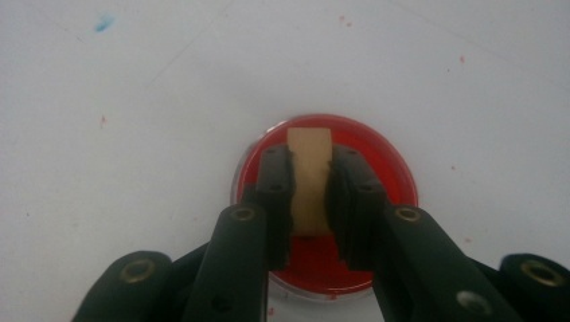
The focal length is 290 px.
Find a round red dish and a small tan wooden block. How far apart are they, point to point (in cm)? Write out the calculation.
Round red dish: at (315, 273), depth: about 10.9 cm
Small tan wooden block: at (309, 141), depth: about 10.0 cm
Offset in the image plane: about 4.9 cm
Depth offset = 10.9 - 10.0 = 0.9 cm
Distance = sqrt(offset in the image plane^2 + depth offset^2) = sqrt(4.9^2 + 0.9^2) = 5.0 cm
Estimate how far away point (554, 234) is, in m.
0.141
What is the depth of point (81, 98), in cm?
14.4
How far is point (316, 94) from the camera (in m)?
0.157
